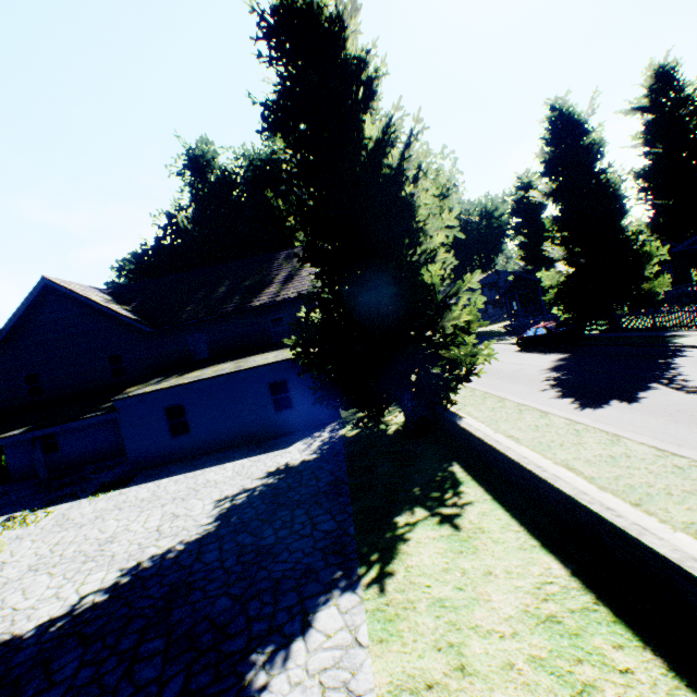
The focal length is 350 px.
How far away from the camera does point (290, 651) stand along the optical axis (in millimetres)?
4508

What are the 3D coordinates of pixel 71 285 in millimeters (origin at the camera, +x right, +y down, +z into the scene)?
(-16975, -3835, 21344)

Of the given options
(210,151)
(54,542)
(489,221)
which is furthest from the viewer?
(489,221)

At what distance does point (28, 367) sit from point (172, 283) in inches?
381

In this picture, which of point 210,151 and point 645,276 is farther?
point 210,151

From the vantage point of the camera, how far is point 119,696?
14.6 ft

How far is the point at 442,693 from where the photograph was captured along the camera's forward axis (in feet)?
11.8

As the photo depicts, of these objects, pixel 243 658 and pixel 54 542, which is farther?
pixel 54 542

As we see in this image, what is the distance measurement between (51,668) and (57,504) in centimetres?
1107

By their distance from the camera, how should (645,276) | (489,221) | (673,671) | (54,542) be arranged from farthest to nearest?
1. (489,221)
2. (645,276)
3. (54,542)
4. (673,671)

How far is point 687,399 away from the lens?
9.58 meters

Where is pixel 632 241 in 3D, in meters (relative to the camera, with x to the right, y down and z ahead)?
(16.88, -6.38, 20.73)

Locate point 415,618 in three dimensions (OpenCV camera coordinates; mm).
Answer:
(880, 3541, 4578)

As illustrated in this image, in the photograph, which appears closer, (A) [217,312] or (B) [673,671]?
(B) [673,671]

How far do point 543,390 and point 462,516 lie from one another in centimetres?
916

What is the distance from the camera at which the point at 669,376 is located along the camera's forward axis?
38.9 feet

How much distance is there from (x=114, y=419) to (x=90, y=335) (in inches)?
208

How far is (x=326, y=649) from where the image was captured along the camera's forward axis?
441 centimetres

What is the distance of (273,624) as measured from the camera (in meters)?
5.03

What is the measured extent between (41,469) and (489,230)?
55.8 m

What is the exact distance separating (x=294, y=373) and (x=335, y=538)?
414 inches

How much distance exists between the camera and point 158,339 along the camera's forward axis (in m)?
21.2

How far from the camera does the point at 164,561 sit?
24.6 feet
